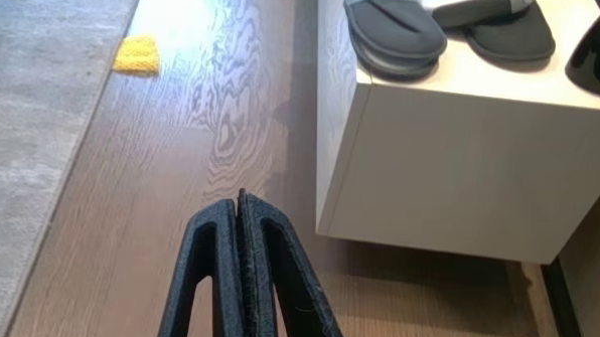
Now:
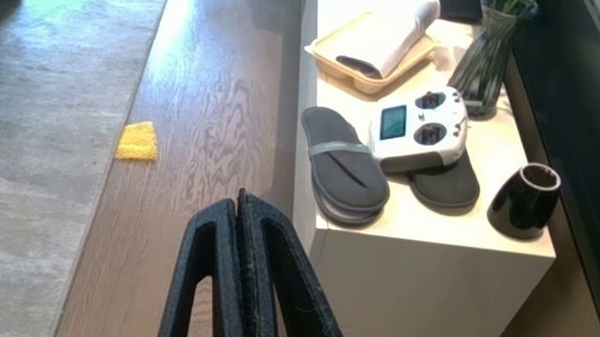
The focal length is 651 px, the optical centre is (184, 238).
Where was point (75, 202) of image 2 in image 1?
[66, 112]
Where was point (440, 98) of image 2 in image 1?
out of view
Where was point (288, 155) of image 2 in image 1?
[307, 67]
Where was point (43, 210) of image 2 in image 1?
[30, 120]
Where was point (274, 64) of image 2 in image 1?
out of view
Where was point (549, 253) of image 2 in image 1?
out of view
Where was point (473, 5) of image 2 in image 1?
out of view
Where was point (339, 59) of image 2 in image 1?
out of view
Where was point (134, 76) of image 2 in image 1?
out of view
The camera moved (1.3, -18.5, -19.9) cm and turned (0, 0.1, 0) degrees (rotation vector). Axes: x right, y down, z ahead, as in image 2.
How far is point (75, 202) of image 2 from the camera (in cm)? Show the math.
Same point in image 1: (66, 112)
Lens distortion: small
Corrected for the turn = (66, 112) rotated by (0, -0.1, 0) degrees = (65, 112)
Parallax in y = 112 - 202 = -90 px
Pixels from centre = 112 - 238 = -126 px
Depth = (focal length * move down - pixels from centre * move ahead) / parallax = (651 * (-18.5) - (-126) * (-19.9)) / (-90) = (-12043.5 - 2507.4) / (-90) = -14550.9 / (-90) = 161.7 cm
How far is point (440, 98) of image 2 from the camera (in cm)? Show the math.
Same point in image 1: out of view, so can't triangulate
Depth: about 115.1 cm
